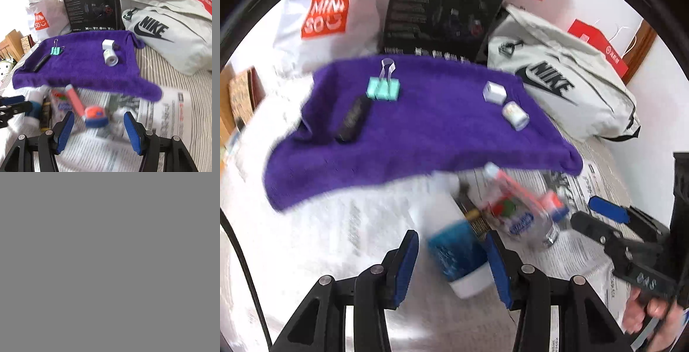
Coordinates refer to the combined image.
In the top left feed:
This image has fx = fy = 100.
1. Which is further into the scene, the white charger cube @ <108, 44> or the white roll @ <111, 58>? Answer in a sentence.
The white charger cube sits farther back.
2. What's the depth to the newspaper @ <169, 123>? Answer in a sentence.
The depth is 137 millimeters.
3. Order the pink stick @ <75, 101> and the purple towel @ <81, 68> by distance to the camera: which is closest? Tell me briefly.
Closer: the pink stick
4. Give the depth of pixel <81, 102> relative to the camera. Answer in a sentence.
The depth is 179 millimeters.
